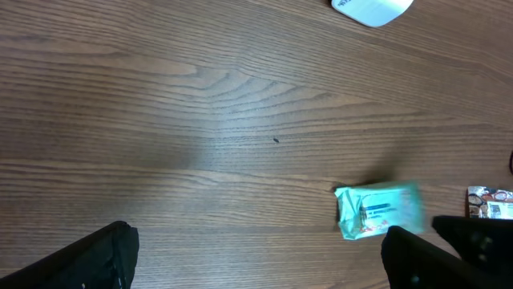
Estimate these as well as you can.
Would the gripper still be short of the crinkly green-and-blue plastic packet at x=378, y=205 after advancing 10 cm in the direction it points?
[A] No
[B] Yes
[B]
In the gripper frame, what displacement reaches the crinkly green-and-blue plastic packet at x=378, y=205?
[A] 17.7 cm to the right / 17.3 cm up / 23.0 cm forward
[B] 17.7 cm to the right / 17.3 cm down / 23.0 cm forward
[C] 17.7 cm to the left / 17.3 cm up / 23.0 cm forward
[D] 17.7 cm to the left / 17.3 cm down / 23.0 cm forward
[B]
